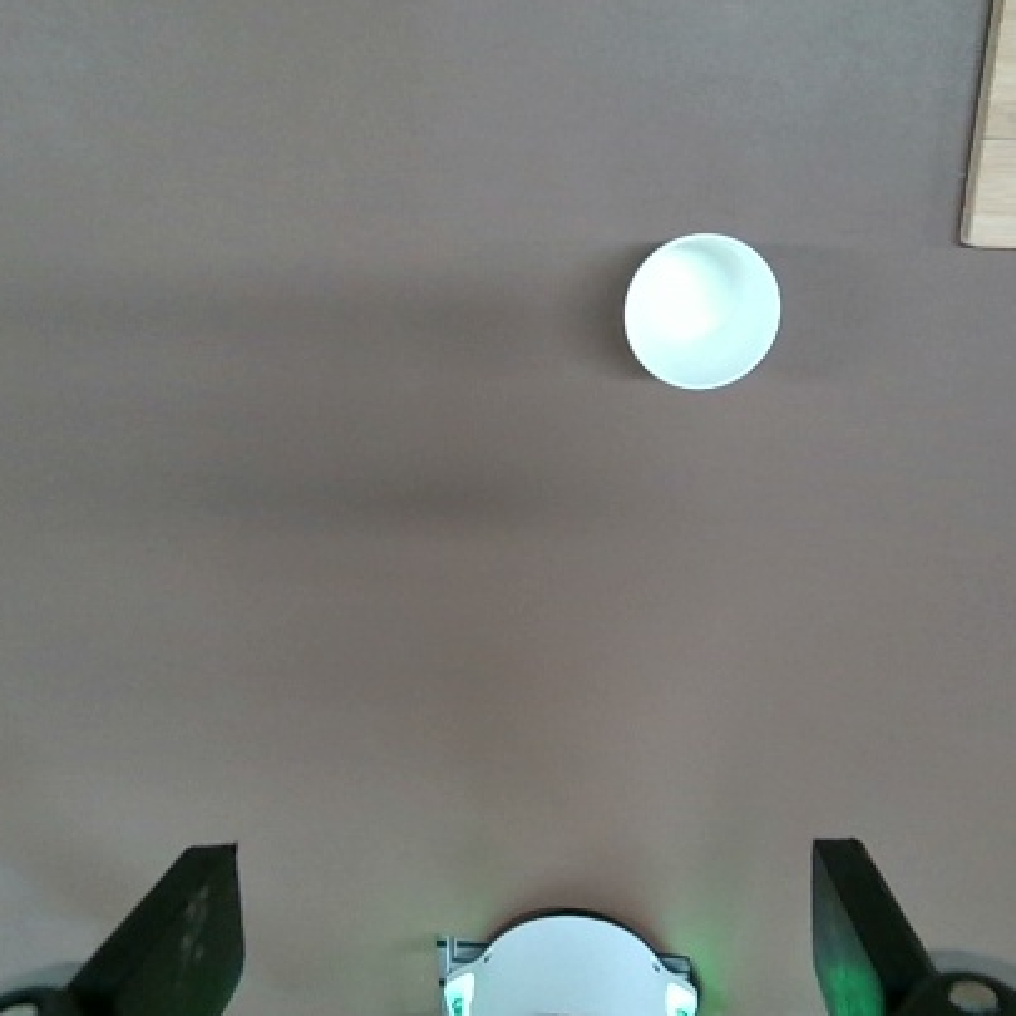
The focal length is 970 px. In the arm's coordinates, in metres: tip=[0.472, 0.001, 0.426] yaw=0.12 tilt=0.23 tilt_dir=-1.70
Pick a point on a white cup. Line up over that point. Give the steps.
White cup: pixel (703, 297)
Going straight down, the gripper lands at: (605, 362)
Gap right in the image ≈ 0.055 m
Gap up in the image ≈ 0.040 m
Image right, in the arm's axes = (cos(yaw), sin(yaw)) = (cos(0.12), sin(0.12)) = (0.993, 0.120)
Image up, in the arm's axes = (-sin(yaw), cos(yaw)) = (-0.120, 0.993)
Move = gap right × image right + gap up × image up = 0.055 × (0.993, 0.120) + 0.040 × (-0.120, 0.993) = (0.050, 0.046) m
Goal = tip + move = (0.472, 0.001) + (0.050, 0.046) = (0.522, 0.047) m
Length of the move = √(0.050² + 0.046²) = 0.068 m
Lined up to begin with (within 0.02 m)? 0.068 ≥ 0.02, so no
